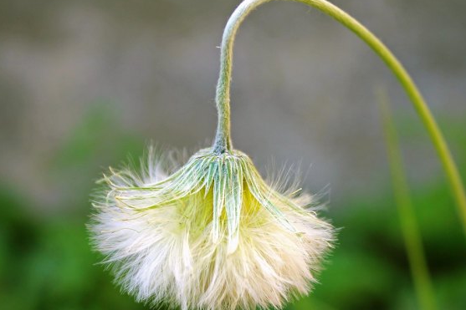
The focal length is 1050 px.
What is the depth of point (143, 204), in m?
0.204
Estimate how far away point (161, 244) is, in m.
0.198
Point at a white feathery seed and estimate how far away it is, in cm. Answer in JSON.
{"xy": [209, 236], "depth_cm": 19.5}
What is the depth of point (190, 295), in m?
0.190
